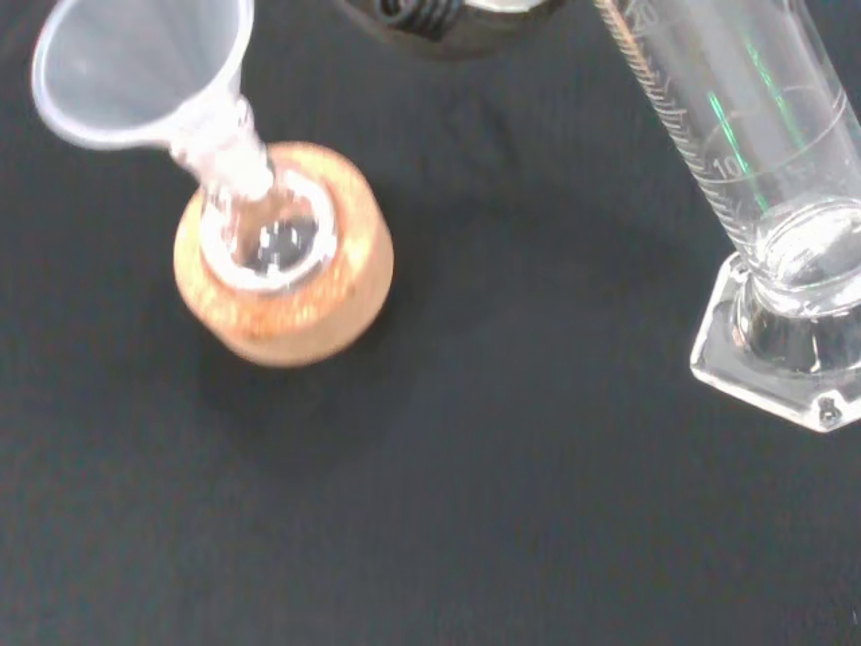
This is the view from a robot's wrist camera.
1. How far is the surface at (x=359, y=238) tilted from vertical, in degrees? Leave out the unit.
66
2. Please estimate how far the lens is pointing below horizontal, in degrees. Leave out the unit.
65
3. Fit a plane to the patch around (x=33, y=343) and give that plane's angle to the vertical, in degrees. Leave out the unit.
90
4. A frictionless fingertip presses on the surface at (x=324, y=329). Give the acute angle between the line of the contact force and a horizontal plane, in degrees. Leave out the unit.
6
